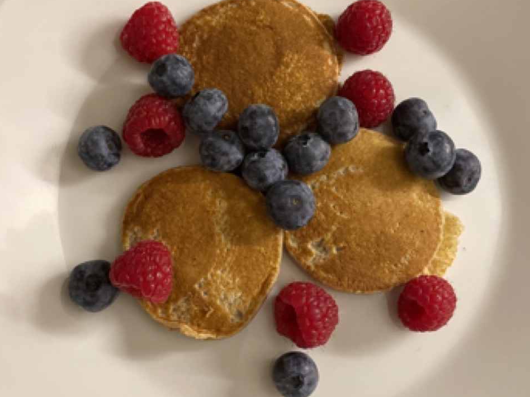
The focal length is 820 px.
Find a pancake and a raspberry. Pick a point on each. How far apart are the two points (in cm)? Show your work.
Pancake: pixel (207, 248), depth ≈ 29.5 cm
Raspberry: pixel (306, 314), depth ≈ 28.3 cm
Gap in the image plane ≈ 4.1 cm
Depth gap = 29.5 - 28.3 = 1.2 cm
Distance = sqrt(gap in the image plane^2 + depth gap^2) = sqrt(4.1^2 + 1.2^2) = 4.3 cm
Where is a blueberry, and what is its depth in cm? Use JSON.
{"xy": [91, 286], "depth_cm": 28.5}
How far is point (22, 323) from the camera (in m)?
0.286
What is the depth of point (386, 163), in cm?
30.2
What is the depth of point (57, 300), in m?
0.291
